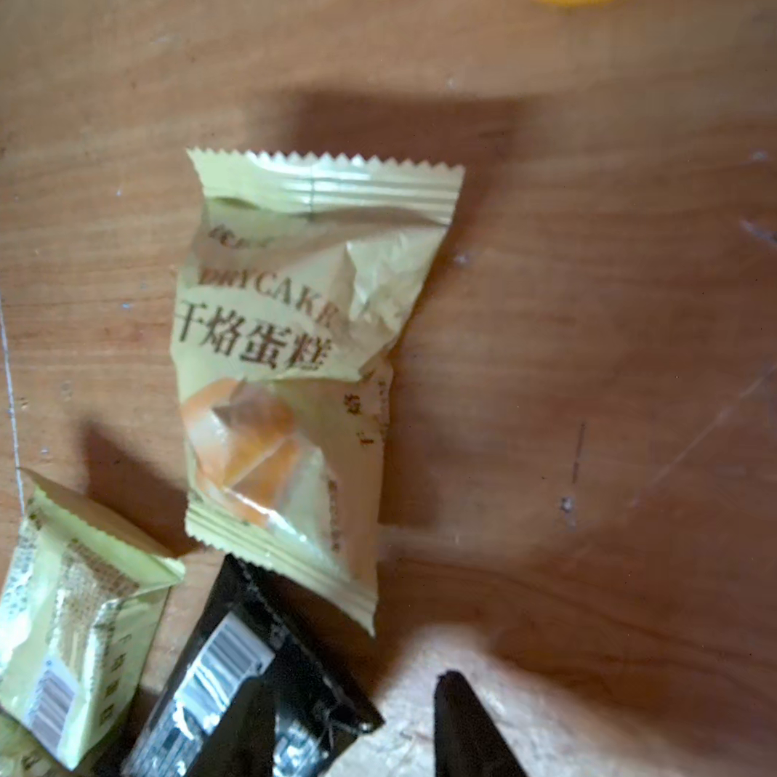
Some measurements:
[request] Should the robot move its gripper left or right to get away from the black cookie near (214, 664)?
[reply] Right.
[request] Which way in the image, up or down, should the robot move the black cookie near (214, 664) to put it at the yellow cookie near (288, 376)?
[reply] Up.
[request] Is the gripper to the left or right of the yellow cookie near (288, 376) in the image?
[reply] Right.
